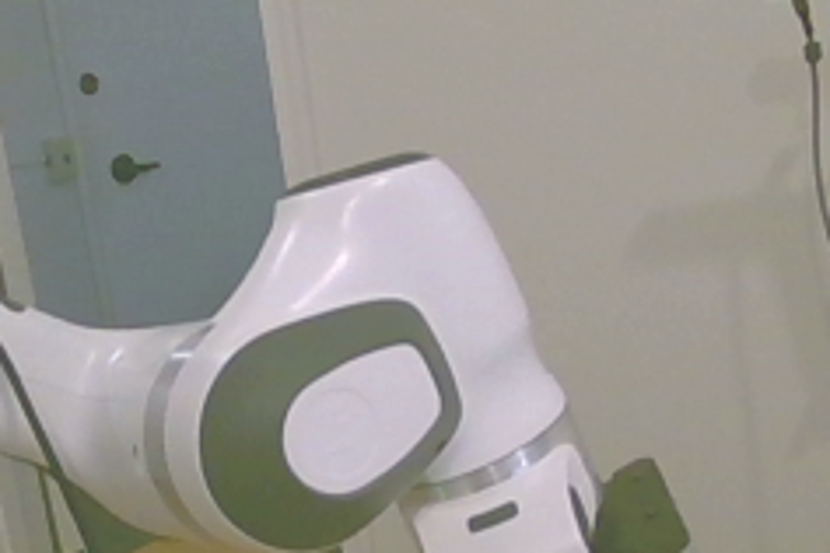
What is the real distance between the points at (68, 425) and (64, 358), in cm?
2.8
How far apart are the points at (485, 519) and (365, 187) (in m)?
0.14
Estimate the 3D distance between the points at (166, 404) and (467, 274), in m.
0.13
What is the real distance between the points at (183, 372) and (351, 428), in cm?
6.9
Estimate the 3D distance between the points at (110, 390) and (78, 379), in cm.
1.7
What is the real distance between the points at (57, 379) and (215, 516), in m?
0.11
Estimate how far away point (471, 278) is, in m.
0.56
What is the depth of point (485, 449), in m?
0.57
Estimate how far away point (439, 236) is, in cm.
55.2
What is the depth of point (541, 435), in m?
0.58
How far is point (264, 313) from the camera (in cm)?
52.5
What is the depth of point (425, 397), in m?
0.53
